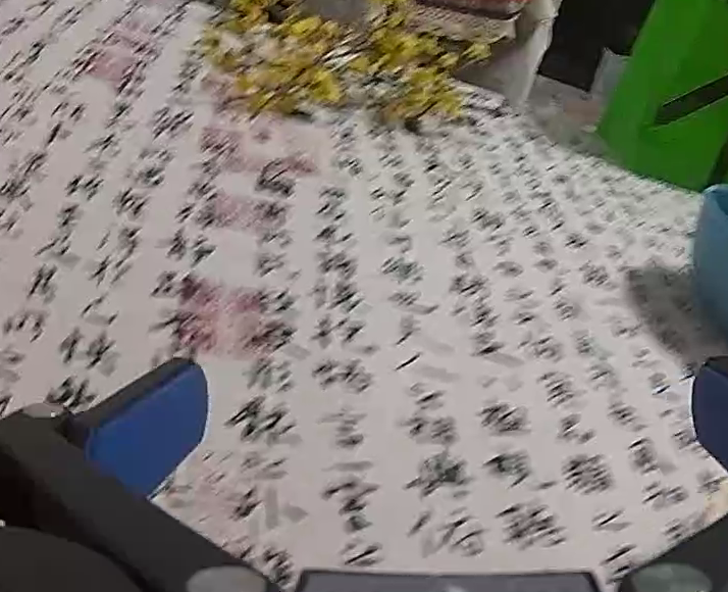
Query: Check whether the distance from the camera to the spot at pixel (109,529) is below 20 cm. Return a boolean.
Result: true
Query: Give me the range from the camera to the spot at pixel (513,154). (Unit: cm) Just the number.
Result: 63.3
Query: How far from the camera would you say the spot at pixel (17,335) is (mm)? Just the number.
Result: 272
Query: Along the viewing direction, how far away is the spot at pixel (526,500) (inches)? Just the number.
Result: 11.5
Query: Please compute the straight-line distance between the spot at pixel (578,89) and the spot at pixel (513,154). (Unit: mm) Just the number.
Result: 3124
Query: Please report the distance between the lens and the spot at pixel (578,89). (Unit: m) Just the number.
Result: 3.493
